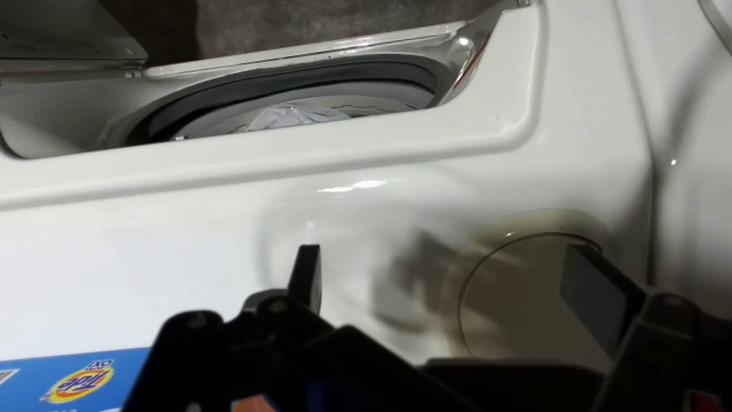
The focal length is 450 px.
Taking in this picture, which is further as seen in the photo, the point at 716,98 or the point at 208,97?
the point at 208,97

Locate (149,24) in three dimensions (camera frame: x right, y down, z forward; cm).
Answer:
(-64.0, -53.5, 132.3)

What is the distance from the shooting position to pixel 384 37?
0.848 metres

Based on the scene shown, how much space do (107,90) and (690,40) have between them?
75.7 centimetres

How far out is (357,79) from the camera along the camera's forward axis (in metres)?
0.860

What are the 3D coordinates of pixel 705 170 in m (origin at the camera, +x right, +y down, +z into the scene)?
(0.249, -0.026, 0.337)

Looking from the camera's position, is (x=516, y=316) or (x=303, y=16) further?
(x=303, y=16)

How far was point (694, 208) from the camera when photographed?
0.343 meters

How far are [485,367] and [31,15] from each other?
0.762 metres

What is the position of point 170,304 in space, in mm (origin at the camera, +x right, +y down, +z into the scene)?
(-176, 89, 406)

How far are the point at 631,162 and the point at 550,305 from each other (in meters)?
0.125

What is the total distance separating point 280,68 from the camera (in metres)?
0.857

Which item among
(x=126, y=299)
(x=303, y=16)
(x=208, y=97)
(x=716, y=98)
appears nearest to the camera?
(x=716, y=98)

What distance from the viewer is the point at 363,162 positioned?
1.159ft

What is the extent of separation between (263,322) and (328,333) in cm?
2.1

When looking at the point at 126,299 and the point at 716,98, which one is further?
the point at 126,299

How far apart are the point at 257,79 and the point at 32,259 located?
21.94 inches

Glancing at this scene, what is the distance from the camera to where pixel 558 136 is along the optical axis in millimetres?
338

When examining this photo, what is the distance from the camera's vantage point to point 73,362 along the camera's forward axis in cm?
43.1

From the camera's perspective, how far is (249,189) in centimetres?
36.1

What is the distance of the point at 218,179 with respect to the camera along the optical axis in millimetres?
363

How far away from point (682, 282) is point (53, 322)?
1.786ft

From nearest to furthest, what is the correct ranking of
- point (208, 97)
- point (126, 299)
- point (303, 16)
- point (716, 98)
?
point (716, 98) < point (126, 299) < point (208, 97) < point (303, 16)
